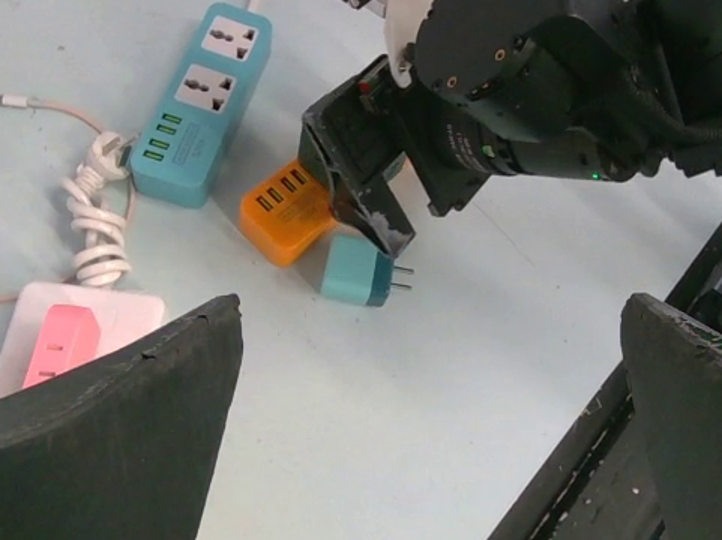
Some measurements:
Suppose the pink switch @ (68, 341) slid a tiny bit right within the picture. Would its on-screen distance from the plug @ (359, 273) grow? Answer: no
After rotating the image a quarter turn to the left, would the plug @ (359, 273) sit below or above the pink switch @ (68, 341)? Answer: above
